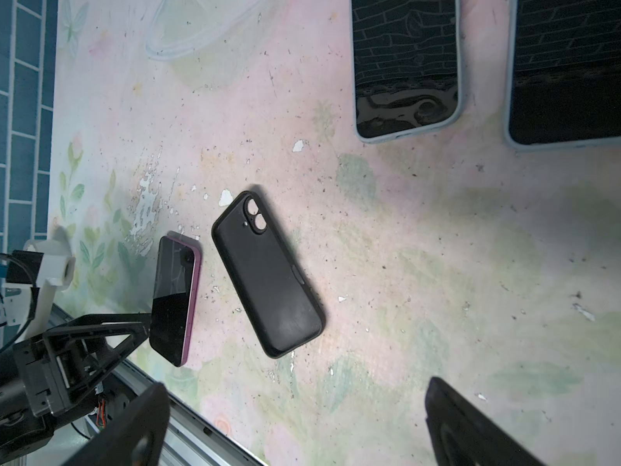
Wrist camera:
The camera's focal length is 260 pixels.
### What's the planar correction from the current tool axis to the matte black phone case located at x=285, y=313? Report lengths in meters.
left 0.005 and down 0.086

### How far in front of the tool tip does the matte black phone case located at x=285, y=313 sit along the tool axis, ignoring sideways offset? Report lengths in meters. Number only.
0.140

